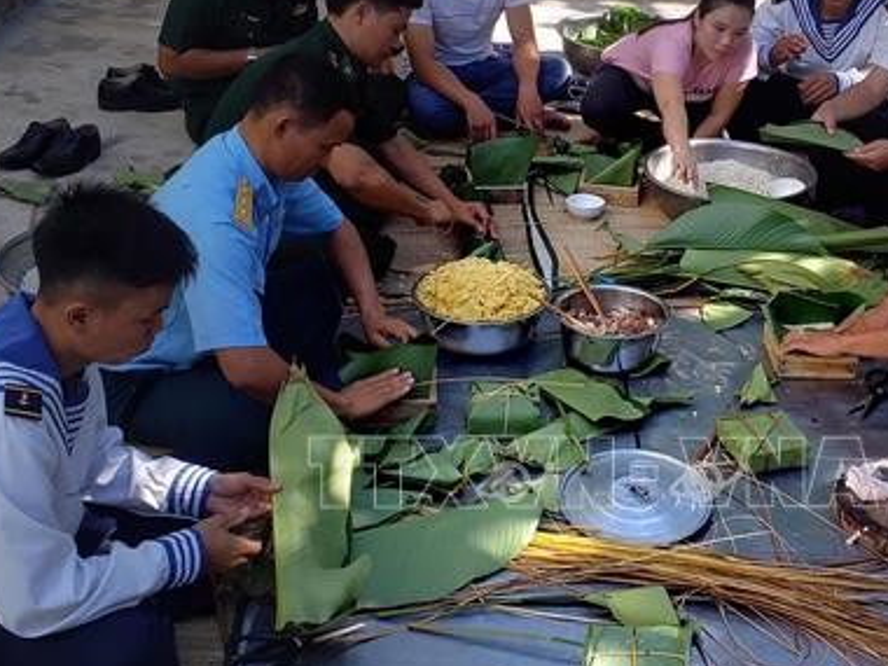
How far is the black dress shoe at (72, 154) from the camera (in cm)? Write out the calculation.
Edges: (33, 171), (99, 129)
Physical size across the line of sight: about 30.1 cm
Size in the image = sqrt((99 - 33)^2 + (171 - 129)^2) = 78 px
Focal length: about 1290 px
Distance = focal length * physical size / size in the image = 1290 * 30.1 / 78 = 497.8 cm
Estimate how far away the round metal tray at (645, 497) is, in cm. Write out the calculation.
Edges: (561, 482), (712, 513)
Physical size across the line of sight: about 35.1 cm
Size in the image = sqrt((712 - 561)^2 + (513 - 482)^2) = 154 px
Distance = focal length * physical size / size in the image = 1290 * 35.1 / 154 = 294.0 cm
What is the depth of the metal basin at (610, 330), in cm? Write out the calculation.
Edges: (553, 311), (668, 311)
Physical size across the line of sight: about 30.4 cm
Size in the image = 668 - 553 = 115 px
Distance = focal length * physical size / size in the image = 1290 * 30.4 / 115 = 341.0 cm
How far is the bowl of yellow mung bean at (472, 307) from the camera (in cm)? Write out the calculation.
Edges: (414, 299), (547, 300)
Physical size across the line of sight: about 35.8 cm
Size in the image = sqrt((547 - 414)^2 + (300 - 299)^2) = 133 px
Distance = focal length * physical size / size in the image = 1290 * 35.8 / 133 = 347.2 cm
